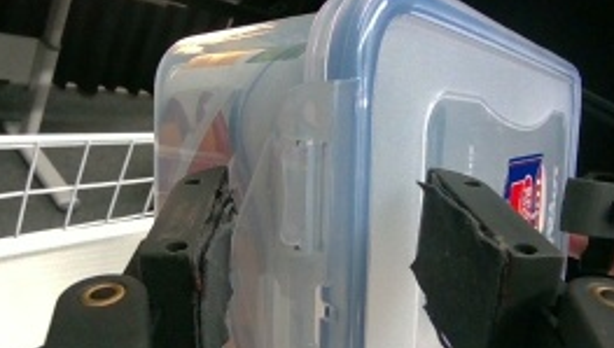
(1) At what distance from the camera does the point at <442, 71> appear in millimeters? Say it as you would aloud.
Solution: One hundred forty-nine millimetres.
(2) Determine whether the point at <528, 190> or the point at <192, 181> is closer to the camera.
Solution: The point at <192, 181>.
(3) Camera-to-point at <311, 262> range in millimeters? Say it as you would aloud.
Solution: One hundred five millimetres.
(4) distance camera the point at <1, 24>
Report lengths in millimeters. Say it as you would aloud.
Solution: One thousand six hundred ten millimetres.
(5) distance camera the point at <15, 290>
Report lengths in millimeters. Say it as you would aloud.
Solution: Two hundred three millimetres.
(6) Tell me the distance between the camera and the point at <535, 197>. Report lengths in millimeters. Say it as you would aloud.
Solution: Two hundred thirty millimetres.
